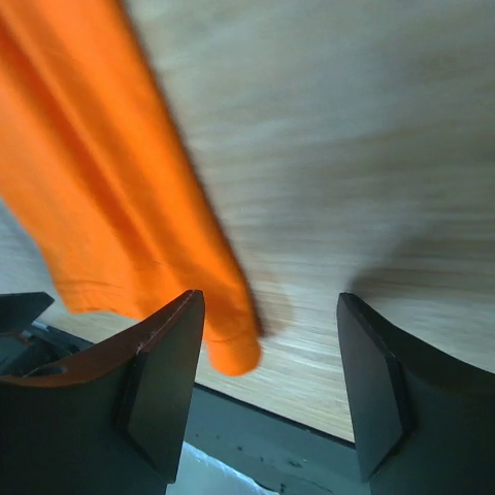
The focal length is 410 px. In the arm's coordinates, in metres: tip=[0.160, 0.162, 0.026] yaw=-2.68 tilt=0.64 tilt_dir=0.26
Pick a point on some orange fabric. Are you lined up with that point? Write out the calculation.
Orange fabric: at (53, 100)
Spot straight below the gripper: (293, 269)
Error right in the picture: about -0.138 m
Error up in the picture: about 0.035 m
Picture right, in the arm's axes = (cos(yaw), sin(yaw)) = (cos(-2.68), sin(-2.68)) = (-0.895, -0.445)
Picture up, in the arm's axes = (-sin(yaw), cos(yaw)) = (0.445, -0.895)
Move = error right * picture right + error up * picture up = -0.138 * (-0.895, -0.445) + 0.035 * (0.445, -0.895) = (0.139, 0.030) m
New position = tip + move = (0.160, 0.162) + (0.139, 0.030) = (0.299, 0.192) m
Distance to move = sqrt(0.139^2 + 0.030^2) = 0.142 m
Lined up (within 0.02 m)? 0.142 >= 0.02, so no
